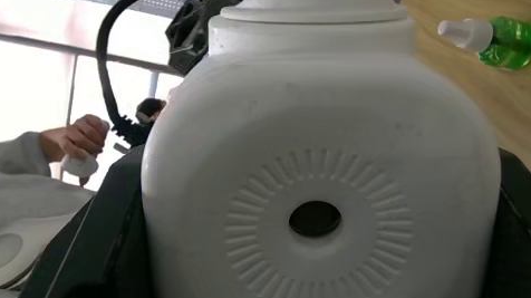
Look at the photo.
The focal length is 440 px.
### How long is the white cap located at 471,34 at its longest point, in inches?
close to 1.8 inches

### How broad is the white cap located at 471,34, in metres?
I'd estimate 0.026 metres.

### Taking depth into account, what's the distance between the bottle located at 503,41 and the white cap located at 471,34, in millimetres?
roughly 30 millimetres

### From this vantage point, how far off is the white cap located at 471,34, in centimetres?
It's roughly 39.0 centimetres from the lens.

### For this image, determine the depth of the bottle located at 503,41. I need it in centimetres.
About 38.9 centimetres.

